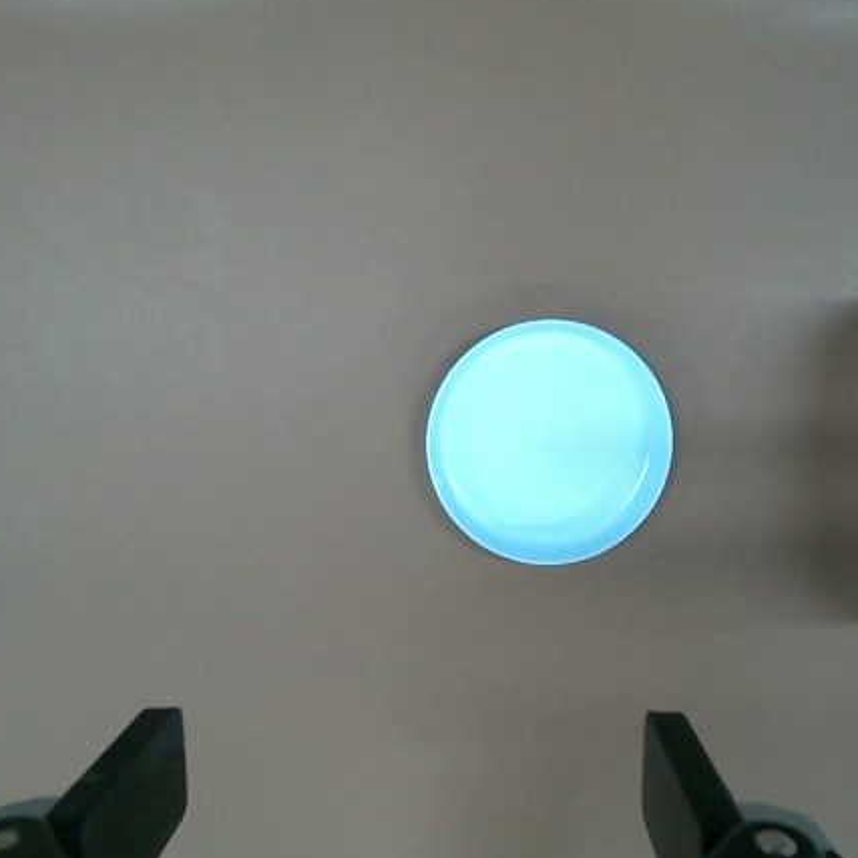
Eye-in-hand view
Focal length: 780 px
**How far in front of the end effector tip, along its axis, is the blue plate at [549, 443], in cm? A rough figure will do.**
44

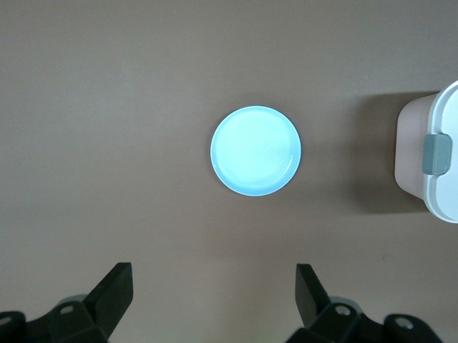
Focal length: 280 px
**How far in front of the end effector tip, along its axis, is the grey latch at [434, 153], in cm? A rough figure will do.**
27

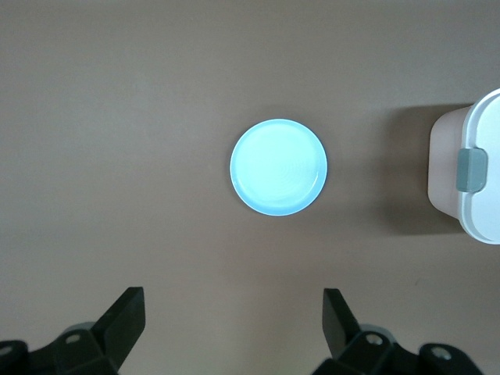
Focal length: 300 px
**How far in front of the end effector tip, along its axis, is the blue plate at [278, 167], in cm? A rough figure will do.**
44

